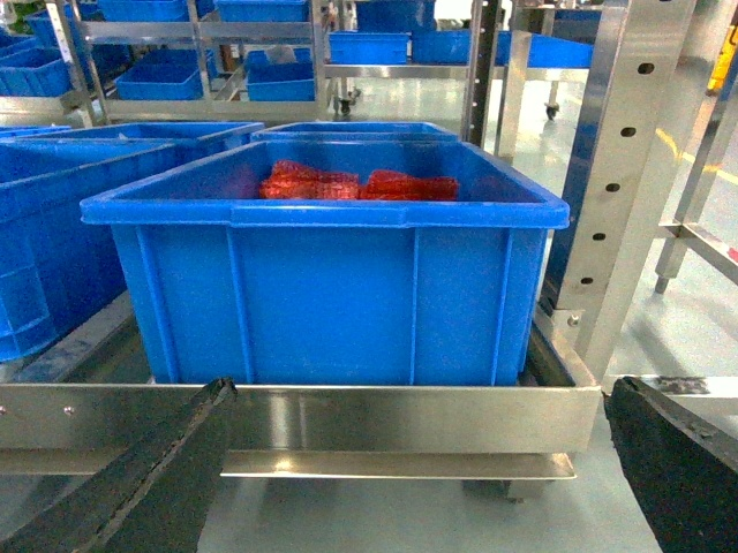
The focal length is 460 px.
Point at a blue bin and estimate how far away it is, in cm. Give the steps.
Location: (255, 290)
Opposite edges: (121, 261), (539, 264)
Size in the image = √((539 − 121)² + (264 − 261)²) = 418 px
Actual size ≈ 31.4 cm
Distance from the camera = focal length × actual size / size in the image = 460 × 31.4 / 418 = 34.6 cm
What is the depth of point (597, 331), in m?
0.532
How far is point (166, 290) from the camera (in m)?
0.356
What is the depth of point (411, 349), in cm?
37.0
